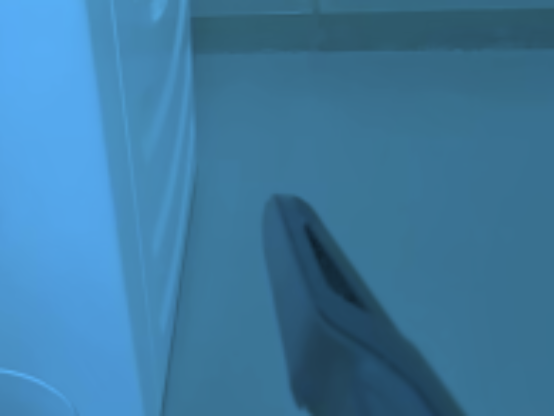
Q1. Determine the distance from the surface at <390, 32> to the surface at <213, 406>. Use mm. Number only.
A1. 740

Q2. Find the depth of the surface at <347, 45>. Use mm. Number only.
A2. 1172

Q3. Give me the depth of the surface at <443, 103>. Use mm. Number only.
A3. 1058

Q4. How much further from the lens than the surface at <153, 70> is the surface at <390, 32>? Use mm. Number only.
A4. 654

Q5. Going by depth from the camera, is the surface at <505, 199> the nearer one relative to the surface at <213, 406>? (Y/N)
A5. N

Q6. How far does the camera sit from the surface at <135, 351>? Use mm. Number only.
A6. 481

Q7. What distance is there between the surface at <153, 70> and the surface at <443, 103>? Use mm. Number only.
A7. 644

